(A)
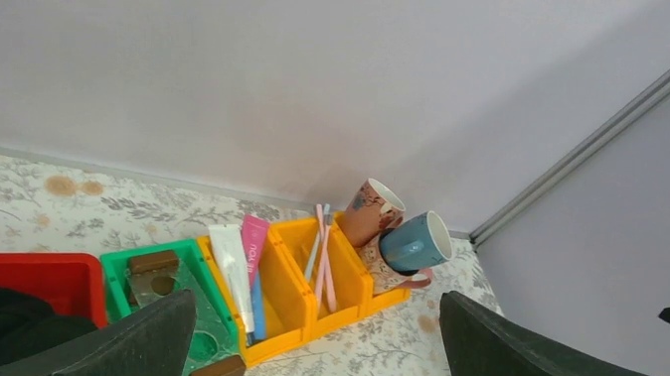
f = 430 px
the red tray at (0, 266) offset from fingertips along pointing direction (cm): 18.4
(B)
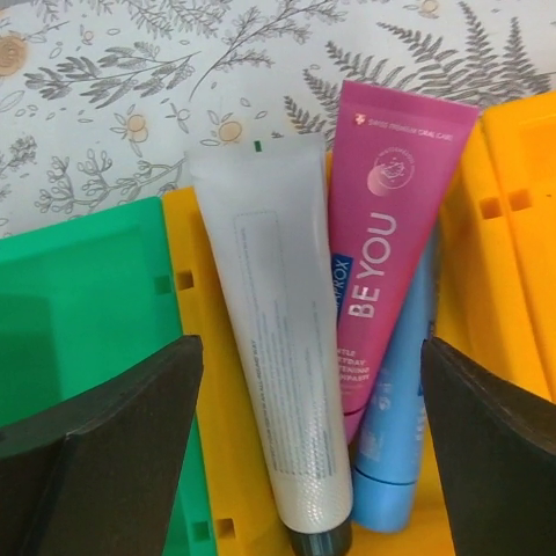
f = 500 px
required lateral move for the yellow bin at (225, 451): left
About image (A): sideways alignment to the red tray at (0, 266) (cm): 33.9 left
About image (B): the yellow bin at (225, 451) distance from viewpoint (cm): 17.6
